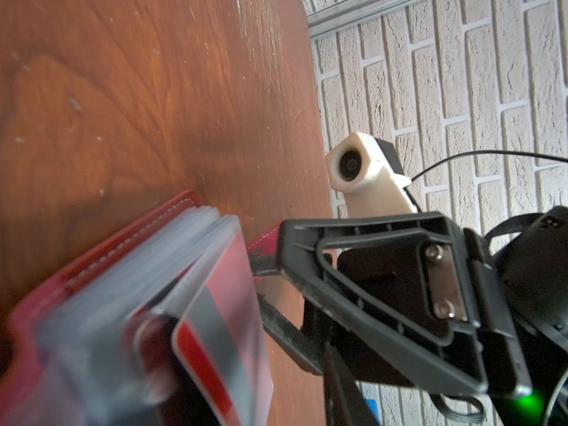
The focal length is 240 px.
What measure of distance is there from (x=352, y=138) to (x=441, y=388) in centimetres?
13.4

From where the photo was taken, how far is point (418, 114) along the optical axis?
496 mm

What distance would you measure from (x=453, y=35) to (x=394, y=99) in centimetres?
14.1

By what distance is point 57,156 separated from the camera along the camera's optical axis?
0.205 ft

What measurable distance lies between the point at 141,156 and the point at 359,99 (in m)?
0.540

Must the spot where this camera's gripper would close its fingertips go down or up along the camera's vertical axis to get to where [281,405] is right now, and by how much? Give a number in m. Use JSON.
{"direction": "down", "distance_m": 0.076}

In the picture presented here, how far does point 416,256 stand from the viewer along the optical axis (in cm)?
10.4

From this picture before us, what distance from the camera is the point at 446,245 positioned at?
0.338 feet

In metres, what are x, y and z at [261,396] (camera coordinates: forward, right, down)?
(0.088, -0.008, 0.064)

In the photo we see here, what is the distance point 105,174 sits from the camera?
73mm

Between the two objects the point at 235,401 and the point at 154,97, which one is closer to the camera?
the point at 235,401

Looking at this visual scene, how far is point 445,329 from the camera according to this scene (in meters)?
0.082

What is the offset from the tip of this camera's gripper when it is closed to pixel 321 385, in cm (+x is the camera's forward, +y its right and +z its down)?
(18.2, 4.3, 13.7)

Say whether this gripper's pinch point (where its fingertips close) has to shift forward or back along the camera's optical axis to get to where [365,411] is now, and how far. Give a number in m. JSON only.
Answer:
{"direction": "back", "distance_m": 0.034}

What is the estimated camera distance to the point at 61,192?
6.2 centimetres

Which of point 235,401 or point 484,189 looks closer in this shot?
point 235,401

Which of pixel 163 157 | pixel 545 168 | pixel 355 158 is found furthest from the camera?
pixel 545 168

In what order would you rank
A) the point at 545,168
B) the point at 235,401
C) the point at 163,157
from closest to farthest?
1. the point at 235,401
2. the point at 163,157
3. the point at 545,168

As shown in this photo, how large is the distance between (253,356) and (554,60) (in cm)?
66.3

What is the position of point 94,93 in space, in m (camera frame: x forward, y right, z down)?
(0.074, -0.056, -0.033)

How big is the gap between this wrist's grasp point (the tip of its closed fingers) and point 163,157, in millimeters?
89

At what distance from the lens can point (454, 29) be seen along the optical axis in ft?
1.525

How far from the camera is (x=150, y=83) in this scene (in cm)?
9.4

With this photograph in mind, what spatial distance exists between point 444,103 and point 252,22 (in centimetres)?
44.6

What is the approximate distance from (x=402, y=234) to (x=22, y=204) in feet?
0.392

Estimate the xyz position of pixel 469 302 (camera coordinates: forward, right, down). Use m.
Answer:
(0.094, 0.076, 0.034)
